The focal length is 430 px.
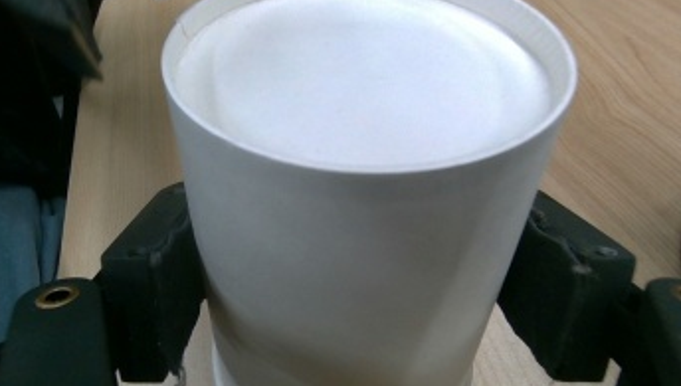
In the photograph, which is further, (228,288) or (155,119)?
(155,119)

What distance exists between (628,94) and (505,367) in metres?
0.169

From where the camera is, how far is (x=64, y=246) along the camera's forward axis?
230 mm

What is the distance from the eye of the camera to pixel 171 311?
6.9 cm

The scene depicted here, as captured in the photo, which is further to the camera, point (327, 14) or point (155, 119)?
point (155, 119)

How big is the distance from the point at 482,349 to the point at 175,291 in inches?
5.58

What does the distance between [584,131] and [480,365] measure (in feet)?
0.447

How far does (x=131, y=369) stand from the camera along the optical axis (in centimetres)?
6.7

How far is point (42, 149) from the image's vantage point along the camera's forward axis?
0.288 metres

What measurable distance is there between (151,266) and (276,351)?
0.078 feet

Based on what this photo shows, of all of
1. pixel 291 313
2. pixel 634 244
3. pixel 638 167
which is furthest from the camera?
pixel 638 167

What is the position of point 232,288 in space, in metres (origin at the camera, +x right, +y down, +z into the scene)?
(-0.017, 0.015, 0.065)

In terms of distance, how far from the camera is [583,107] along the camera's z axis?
241 mm

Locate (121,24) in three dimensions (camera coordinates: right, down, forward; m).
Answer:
(-0.194, -0.150, 0.364)

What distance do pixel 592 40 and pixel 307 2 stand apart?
0.267 metres

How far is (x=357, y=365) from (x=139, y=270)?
1.42 inches

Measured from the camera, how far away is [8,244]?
0.209 m

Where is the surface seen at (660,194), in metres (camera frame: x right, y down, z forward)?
(0.144, 0.001, 0.205)

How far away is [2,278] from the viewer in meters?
0.194

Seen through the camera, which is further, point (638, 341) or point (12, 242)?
point (12, 242)

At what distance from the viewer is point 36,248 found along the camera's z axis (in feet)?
0.732

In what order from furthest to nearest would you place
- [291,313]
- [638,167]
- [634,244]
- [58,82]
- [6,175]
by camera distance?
[58,82] > [6,175] > [638,167] > [634,244] > [291,313]

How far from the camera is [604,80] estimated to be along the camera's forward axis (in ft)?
0.823
